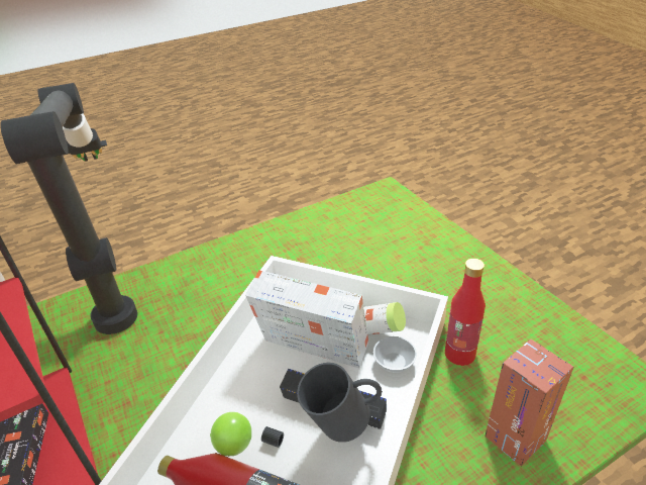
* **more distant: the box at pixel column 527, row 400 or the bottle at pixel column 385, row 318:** bottle
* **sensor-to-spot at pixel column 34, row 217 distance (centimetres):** 260.3
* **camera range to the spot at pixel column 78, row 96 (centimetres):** 121.6
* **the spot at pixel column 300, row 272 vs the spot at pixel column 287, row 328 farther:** spot at pixel column 300, row 272
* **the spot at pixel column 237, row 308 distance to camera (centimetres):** 106.7
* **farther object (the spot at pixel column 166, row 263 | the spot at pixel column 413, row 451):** spot at pixel column 166, row 263
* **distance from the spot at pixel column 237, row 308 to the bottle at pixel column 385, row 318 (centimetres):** 29.7
